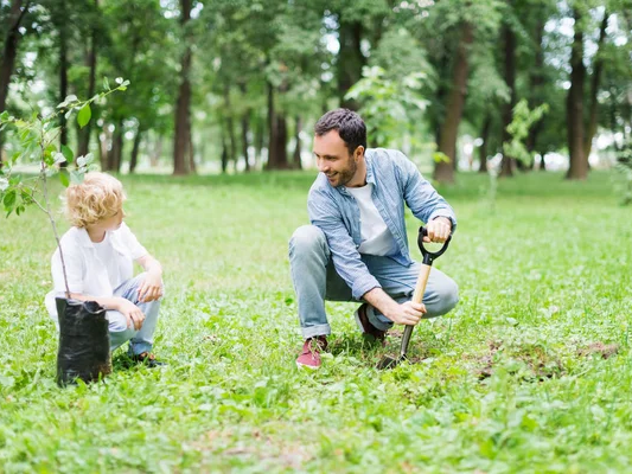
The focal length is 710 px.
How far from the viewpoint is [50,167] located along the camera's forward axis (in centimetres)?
358

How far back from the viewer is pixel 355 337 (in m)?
4.61

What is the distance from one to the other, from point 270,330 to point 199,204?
10216 mm

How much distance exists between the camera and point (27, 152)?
11.6ft

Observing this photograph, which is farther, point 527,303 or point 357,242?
point 527,303

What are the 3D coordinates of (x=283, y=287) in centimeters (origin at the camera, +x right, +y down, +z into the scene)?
(-30, 47, 666)

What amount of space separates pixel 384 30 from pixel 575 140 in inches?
393

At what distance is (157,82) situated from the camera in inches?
1069

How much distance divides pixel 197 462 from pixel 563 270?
5.23 m

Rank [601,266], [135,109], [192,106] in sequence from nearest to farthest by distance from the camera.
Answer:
1. [601,266]
2. [135,109]
3. [192,106]

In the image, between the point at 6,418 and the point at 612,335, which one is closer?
the point at 6,418

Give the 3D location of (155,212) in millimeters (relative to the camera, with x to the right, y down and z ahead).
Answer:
(-2933, -446, 13150)

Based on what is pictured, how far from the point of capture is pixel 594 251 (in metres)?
8.22

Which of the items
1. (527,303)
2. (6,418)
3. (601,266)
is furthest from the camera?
(601,266)

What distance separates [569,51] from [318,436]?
99.6 feet

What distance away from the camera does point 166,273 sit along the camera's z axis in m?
7.26

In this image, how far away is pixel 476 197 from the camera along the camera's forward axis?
17.8m

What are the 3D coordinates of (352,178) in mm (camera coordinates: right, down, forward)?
(214, -342, 4157)

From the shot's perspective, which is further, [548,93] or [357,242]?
[548,93]

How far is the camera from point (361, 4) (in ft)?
53.9

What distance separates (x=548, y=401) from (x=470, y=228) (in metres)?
8.81

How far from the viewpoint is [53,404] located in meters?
3.27

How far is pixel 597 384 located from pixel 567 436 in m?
0.64
